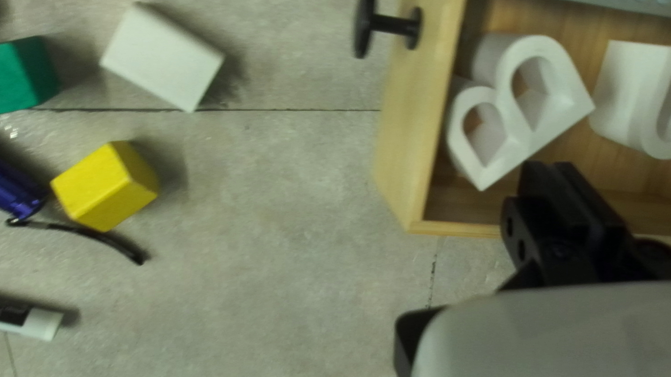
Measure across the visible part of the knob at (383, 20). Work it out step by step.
Real size ~ 2.7 cm
Edge pixels: (354, 19), (421, 22)
Apparent size = sqrt((421 - 354)**2 + (22 - 19)**2) = 67 px
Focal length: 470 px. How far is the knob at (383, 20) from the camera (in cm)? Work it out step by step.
Depth = focal length * real size / apparent size = 470 * 2.7 / 67 = 18.9 cm
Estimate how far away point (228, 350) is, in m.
0.362
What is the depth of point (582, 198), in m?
0.131
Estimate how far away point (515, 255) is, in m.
0.140
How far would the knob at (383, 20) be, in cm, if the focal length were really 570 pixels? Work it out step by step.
Depth = focal length * real size / apparent size = 570 * 2.7 / 67 = 23.0 cm
